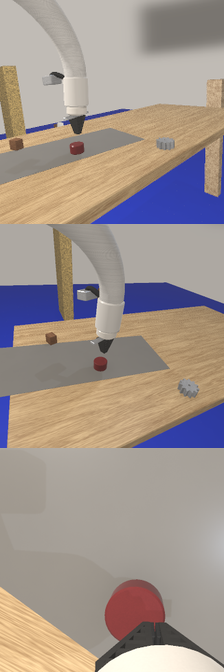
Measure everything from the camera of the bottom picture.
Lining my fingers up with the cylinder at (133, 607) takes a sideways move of 0.012 metres left.
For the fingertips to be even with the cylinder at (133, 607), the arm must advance 0.027 metres.
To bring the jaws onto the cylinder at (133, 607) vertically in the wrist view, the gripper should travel 0.005 metres up.
